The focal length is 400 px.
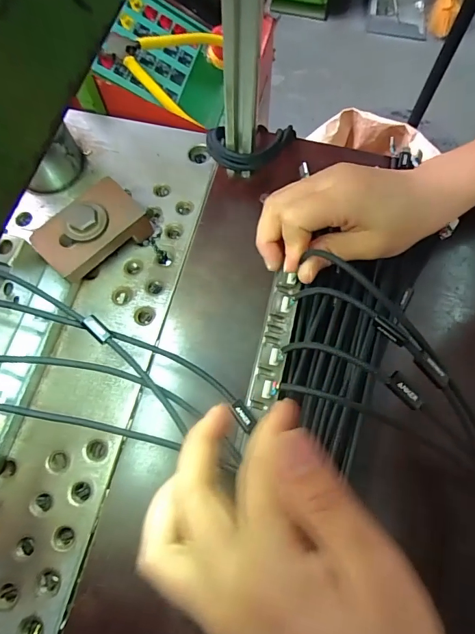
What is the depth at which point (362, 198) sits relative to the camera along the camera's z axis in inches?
9.57

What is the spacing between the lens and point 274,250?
10.85 inches

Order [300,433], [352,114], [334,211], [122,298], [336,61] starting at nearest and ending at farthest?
[300,433] → [334,211] → [122,298] → [352,114] → [336,61]

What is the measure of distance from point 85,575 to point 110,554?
16 millimetres

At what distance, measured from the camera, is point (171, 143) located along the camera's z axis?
1.156 ft

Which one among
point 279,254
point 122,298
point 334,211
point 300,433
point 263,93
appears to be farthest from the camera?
point 263,93

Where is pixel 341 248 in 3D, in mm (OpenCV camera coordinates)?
(68, -45, 264)

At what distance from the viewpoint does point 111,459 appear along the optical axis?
26.1 centimetres

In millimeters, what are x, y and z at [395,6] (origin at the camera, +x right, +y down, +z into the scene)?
(694, -1359, 1766)

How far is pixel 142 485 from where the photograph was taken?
260 mm

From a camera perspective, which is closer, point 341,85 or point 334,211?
point 334,211

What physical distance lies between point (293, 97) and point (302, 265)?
61.16 inches

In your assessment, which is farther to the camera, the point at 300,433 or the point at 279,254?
the point at 279,254

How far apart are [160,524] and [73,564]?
0.373 ft

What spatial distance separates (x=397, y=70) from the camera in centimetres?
157.4

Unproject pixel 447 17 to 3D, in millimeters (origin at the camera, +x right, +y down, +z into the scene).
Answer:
(826, -1179, 1588)

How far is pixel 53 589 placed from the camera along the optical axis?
23.4cm

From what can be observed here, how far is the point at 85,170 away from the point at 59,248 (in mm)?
98

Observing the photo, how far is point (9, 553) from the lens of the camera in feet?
0.793

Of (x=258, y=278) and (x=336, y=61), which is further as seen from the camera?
(x=336, y=61)

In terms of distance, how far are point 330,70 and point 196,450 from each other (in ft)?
5.794

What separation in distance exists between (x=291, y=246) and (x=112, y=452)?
0.577ft

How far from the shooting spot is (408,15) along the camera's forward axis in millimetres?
1730
